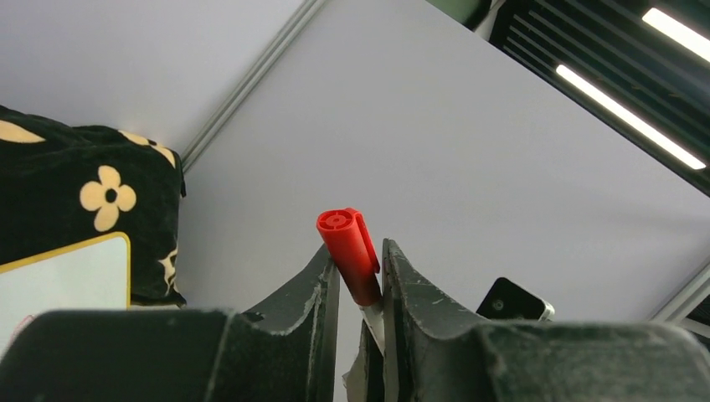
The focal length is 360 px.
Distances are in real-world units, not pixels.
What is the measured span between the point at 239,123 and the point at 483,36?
103.08 inches

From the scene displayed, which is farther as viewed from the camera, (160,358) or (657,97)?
(657,97)

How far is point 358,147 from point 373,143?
35mm

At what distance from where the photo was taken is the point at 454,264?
790mm

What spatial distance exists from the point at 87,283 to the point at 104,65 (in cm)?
41.5

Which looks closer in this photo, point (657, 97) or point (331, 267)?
point (331, 267)

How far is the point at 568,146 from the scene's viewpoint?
0.759 m

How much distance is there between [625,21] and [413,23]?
1.895m

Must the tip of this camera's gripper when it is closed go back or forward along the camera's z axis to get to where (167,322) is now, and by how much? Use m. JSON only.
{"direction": "back", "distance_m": 0.116}

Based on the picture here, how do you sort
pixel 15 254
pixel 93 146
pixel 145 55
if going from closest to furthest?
pixel 15 254 < pixel 93 146 < pixel 145 55

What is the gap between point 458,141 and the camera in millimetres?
809

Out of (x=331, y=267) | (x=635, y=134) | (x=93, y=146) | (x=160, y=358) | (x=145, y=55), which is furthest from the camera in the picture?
(x=635, y=134)

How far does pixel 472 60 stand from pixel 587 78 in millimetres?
2408

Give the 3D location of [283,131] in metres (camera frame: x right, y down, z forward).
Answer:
(-0.194, -0.173, 0.904)

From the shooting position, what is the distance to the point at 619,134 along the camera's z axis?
739 millimetres

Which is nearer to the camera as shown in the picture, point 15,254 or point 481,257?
point 15,254

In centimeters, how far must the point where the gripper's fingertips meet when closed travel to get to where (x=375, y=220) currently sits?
68.7

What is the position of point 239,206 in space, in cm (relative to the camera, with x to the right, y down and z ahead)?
(-30.8, 1.4, 91.4)

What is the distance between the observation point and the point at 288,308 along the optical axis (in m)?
0.078

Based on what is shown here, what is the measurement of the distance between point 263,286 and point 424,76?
63.2cm

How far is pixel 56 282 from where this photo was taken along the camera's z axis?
394 mm

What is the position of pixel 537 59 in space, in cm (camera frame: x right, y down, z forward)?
(144.4, -115.8, 294.3)

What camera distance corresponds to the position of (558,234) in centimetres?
74.9

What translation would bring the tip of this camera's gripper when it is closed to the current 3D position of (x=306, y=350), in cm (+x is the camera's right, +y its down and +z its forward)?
(-0.7, 0.0, -10.3)

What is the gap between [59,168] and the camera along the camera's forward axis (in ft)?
1.694

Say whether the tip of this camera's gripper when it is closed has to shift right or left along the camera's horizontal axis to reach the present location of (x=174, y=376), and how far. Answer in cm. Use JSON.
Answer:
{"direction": "left", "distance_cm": 1.6}

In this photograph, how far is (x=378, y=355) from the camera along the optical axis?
0.516 ft
